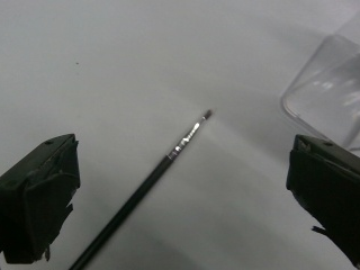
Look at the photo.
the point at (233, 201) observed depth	13.8 cm.
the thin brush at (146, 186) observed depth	13.7 cm.
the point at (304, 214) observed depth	13.9 cm.
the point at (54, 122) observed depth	14.0 cm.
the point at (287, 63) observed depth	15.2 cm.
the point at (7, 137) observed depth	13.7 cm.
